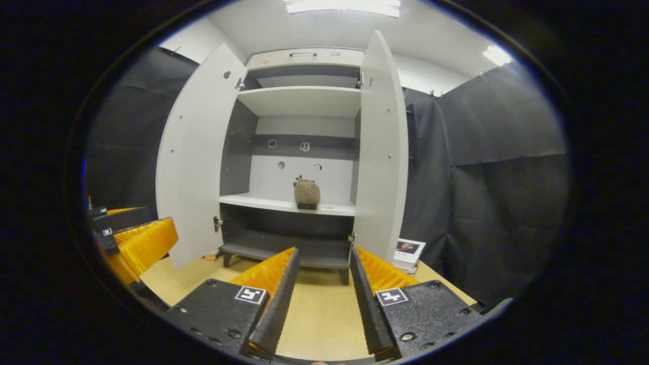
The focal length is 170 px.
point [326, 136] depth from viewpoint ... 0.721 metres
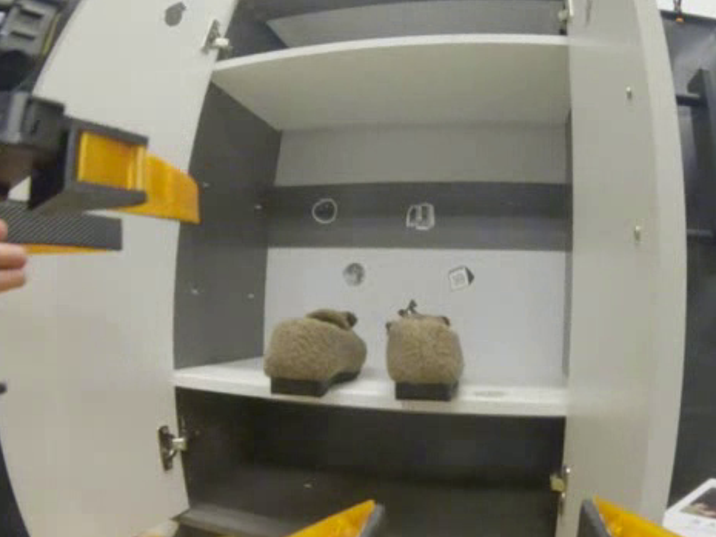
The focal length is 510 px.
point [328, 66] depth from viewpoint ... 0.610 metres
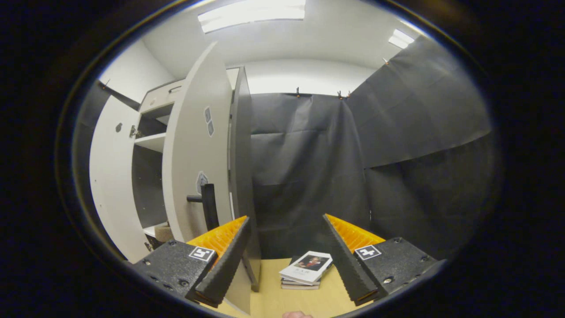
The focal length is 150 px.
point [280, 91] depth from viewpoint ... 1.010 metres
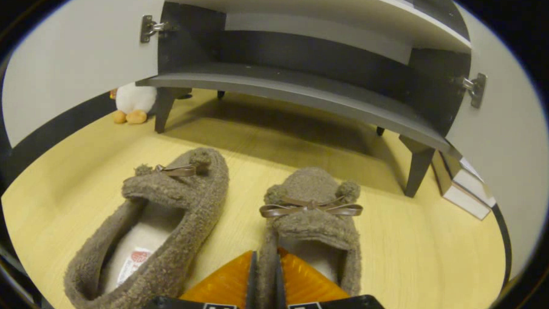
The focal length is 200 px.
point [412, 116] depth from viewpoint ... 0.250 metres
